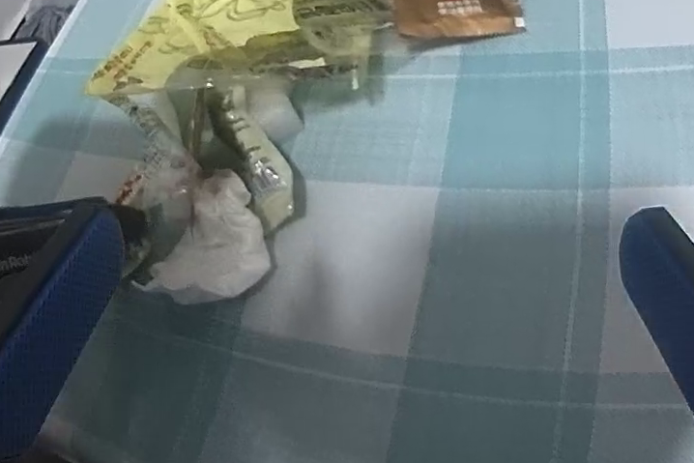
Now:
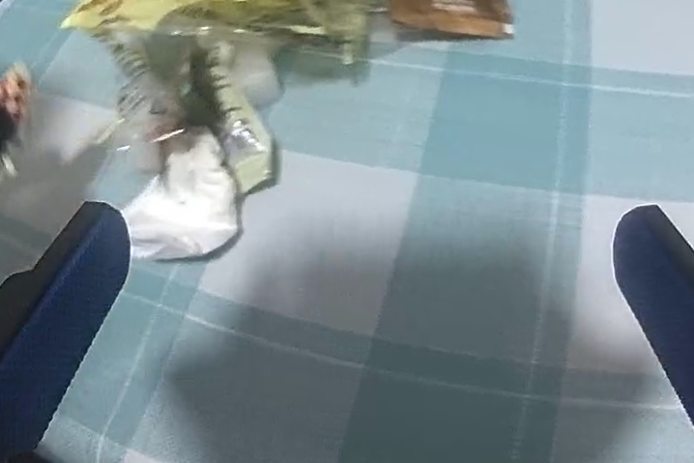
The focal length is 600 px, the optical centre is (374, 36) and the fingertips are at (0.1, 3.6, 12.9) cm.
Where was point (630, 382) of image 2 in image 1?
[667, 381]
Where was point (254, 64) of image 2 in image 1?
[270, 100]
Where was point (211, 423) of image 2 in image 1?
[263, 452]
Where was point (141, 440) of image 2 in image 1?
out of view
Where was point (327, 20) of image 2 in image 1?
[331, 48]
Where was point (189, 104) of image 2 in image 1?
[212, 150]
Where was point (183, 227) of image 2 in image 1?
[217, 271]
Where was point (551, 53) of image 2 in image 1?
[566, 42]
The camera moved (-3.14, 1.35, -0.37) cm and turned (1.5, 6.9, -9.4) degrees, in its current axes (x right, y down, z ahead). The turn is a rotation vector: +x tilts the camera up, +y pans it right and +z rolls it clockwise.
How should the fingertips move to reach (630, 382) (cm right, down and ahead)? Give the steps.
In image 1: (667, 381)
Lens distortion: significant, but it mostly cancels in the depth
Without the rotation = (667, 381) rotated by (-1.5, -6.9, 9.4) degrees = (528, 423)
Shift in x = 528 - 630 = -102 px
Pixels from centre = 528 - 374 = 154 px
Depth = (focal length · move right - pixels from centre · move ahead) / shift = (600 · (-3.14) - 154 · (-0.37)) / (-102) = (-1884 - (-56.98)) / (-102) = -1827.02 / (-102) = 17.9 cm
Right of the camera ≈ 9.5 cm
Down from the camera ≈ 12.7 cm
Offset = (right, down, depth) - fingertips = (9.5, 12.7, 17.9) - (0.1, 3.6, 12.9) = (9.4, 9.1, 5.0) cm
Between the fingers? no
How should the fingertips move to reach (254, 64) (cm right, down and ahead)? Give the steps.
In image 1: (270, 100)
Lens distortion: small
Without the rotation = (270, 100) rotated by (-1.5, -6.9, 9.4) degrees = (183, 94)
Shift in x = 183 - 254 = -71 px
Pixels from centre = 183 - 374 = -191 px
Depth = (focal length · move right - pixels from centre · move ahead) / shift = (600 · (-3.14) - (-191) · (-0.37)) / (-71) = (-1884 - 70.67) / (-71) = -1954.67 / (-71) = 27.5 cm
Right of the camera = (x - centre x) · depth / focal length = (254 - 374) · 27.5 / 600 = -5.5 cm
Down from the camera = (y - centre y) · depth / focal length = (64 - 36) · 27.5 / 600 = 1.3 cm
Offset = (right, down, depth) - fingertips = (-5.5, 1.3, 27.5) - (0.1, 3.6, 12.9) = (-5.6, -2.3, 14.6) cm
Between the fingers? no
